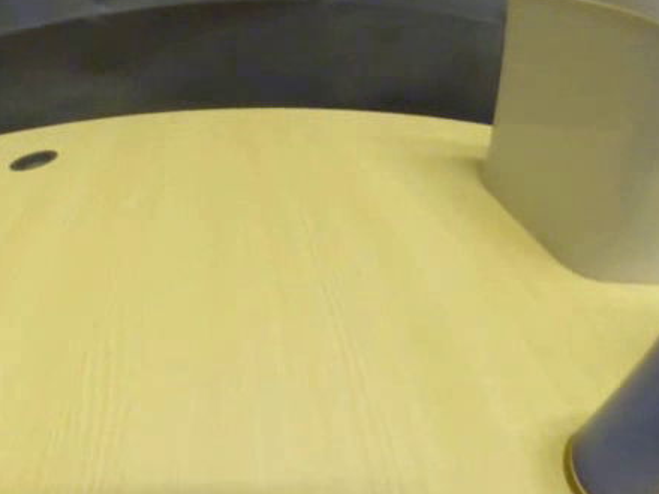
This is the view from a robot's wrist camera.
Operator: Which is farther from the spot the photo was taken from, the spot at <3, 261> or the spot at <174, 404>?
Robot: Comparing how far the spot at <3, 261> and the spot at <174, 404> are from the camera, the farther is the spot at <3, 261>.
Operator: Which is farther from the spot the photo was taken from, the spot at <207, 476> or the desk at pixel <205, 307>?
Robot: Comparing how far the spot at <207, 476> and the desk at pixel <205, 307> are from the camera, the farther is the desk at pixel <205, 307>.
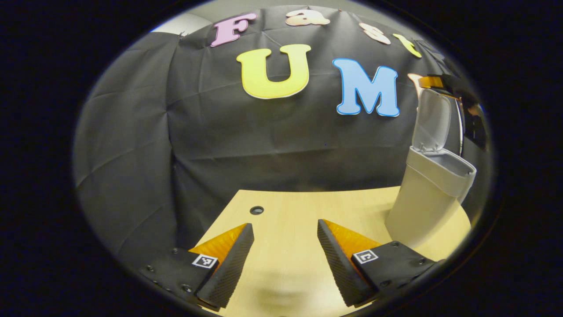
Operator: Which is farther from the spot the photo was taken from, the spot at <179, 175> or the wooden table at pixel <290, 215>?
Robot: Comparing how far the spot at <179, 175> and the wooden table at pixel <290, 215> are from the camera, the farther is the spot at <179, 175>.
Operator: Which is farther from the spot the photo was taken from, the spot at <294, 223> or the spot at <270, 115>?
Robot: Comparing how far the spot at <294, 223> and the spot at <270, 115> are from the camera, the farther is the spot at <270, 115>.
